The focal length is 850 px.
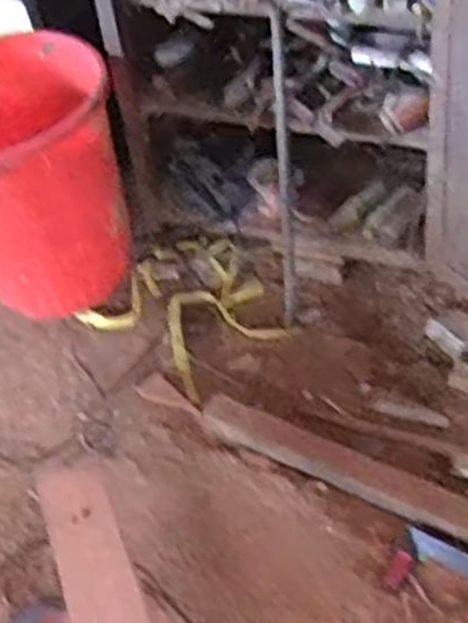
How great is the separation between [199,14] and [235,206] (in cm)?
49.5

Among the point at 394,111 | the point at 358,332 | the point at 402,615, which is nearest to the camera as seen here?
the point at 402,615

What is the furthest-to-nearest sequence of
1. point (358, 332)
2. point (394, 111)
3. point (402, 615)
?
point (358, 332) > point (394, 111) > point (402, 615)

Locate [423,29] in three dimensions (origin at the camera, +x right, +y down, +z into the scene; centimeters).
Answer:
(37.0, -55.0, 161.4)

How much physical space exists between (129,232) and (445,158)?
0.822 m

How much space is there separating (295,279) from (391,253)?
0.243m

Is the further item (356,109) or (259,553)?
(356,109)

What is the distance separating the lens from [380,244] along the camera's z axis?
6.361ft

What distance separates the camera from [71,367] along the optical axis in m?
1.988

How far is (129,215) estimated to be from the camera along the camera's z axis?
2143mm

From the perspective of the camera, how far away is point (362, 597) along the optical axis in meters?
1.563

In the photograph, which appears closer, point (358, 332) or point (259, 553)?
point (259, 553)

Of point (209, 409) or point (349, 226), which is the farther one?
point (349, 226)

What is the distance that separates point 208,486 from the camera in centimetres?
174.6

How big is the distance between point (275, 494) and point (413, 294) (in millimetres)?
589

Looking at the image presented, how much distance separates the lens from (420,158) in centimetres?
180.8

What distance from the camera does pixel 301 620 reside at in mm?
1550

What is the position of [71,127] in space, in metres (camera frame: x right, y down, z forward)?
(-0.354, -0.402, 1.844)

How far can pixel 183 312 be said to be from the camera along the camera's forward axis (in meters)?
2.051

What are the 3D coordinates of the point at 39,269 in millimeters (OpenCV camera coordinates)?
(-454, -101, 2005)

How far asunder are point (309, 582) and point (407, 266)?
76.0 centimetres

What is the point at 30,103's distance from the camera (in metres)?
2.005

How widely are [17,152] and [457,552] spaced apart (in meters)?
1.180
